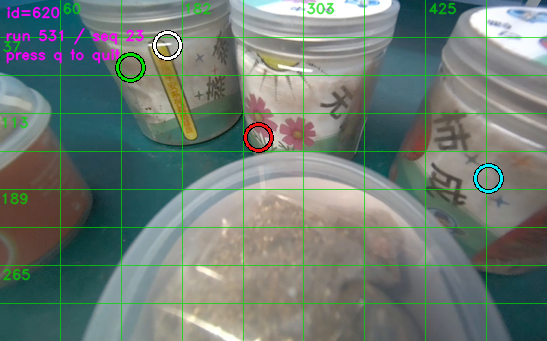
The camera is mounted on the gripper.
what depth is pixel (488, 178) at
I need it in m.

0.087

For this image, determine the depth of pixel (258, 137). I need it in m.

0.148

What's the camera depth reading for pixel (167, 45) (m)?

0.129

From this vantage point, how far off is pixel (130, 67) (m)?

0.139

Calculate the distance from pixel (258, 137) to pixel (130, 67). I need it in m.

0.086

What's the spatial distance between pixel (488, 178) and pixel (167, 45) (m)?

0.169

